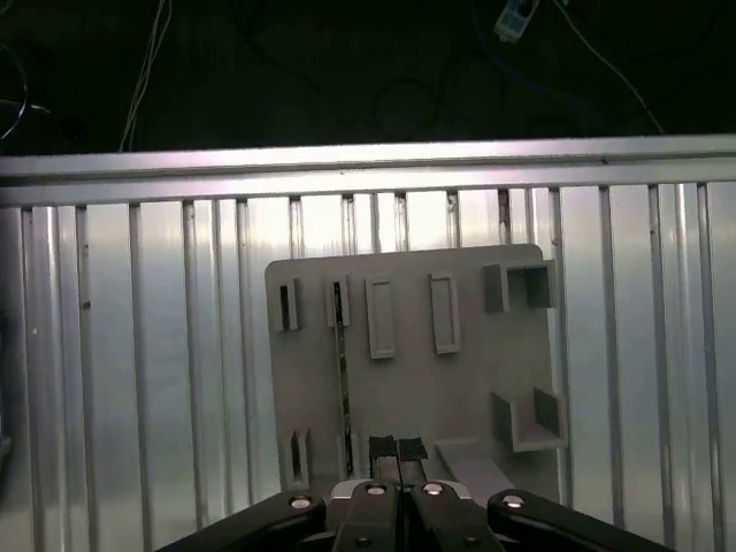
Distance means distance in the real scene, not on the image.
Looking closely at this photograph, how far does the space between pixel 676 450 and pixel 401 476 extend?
32.5cm

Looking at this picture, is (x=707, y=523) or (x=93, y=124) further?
(x=93, y=124)

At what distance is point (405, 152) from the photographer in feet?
1.132

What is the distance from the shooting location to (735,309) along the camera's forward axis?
35.3 centimetres

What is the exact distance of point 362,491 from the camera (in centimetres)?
11.4

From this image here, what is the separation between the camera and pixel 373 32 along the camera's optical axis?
117.1 cm

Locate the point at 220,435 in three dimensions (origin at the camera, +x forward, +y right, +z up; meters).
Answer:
(0.339, -0.110, -0.115)

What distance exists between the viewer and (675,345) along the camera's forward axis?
0.352m

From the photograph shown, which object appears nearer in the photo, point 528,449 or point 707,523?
point 528,449

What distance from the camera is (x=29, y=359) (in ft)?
1.096

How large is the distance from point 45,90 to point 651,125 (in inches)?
62.56

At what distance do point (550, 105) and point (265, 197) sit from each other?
1.088 meters

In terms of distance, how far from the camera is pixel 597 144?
350 mm

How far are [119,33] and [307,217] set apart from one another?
3.858ft

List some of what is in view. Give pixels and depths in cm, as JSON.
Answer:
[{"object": "grey holder plate", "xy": [460, 381], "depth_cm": 33.7}]

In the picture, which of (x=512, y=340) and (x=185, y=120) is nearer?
(x=512, y=340)

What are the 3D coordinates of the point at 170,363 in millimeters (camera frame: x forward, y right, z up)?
(338, -147, -61)

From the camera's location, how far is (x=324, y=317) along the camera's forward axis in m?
0.334
